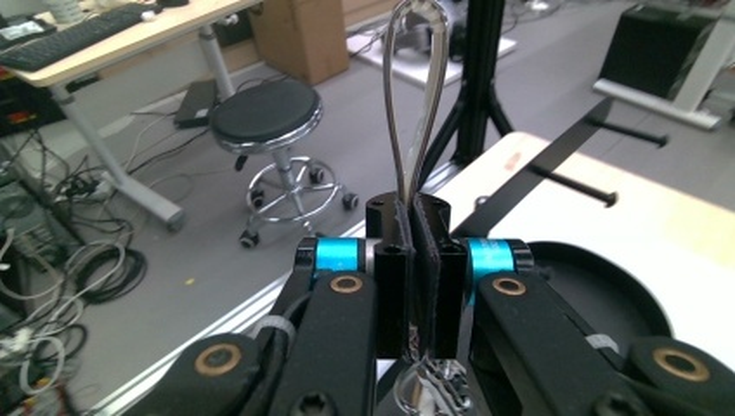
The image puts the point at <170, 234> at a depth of 4.4 feet.
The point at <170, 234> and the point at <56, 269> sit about 1.2 feet from each other.
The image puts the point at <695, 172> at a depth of 4.4 feet.
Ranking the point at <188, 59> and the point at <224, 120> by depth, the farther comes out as the point at <188, 59>.
